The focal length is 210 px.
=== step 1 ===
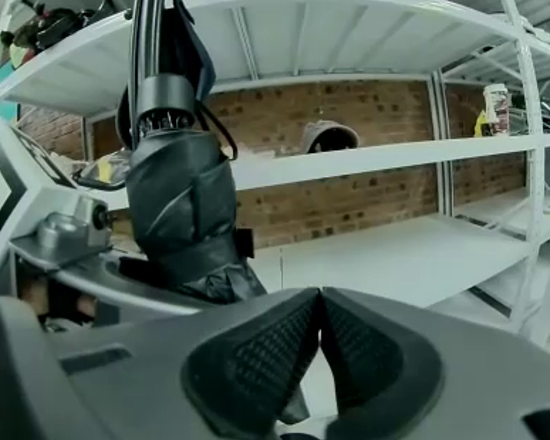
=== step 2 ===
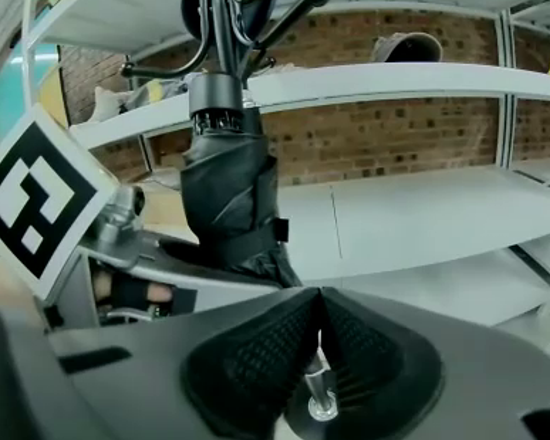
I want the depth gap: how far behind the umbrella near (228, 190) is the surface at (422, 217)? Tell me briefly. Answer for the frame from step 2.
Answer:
Approximately 0.450 m.
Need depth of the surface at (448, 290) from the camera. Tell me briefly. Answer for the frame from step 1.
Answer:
Around 0.517 m.
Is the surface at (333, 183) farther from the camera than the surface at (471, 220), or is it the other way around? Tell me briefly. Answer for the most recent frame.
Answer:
Probably the surface at (333, 183).
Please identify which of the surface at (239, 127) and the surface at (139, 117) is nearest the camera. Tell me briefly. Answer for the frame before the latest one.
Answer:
The surface at (139, 117) sits closer.
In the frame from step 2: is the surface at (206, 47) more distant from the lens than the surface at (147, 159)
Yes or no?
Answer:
no
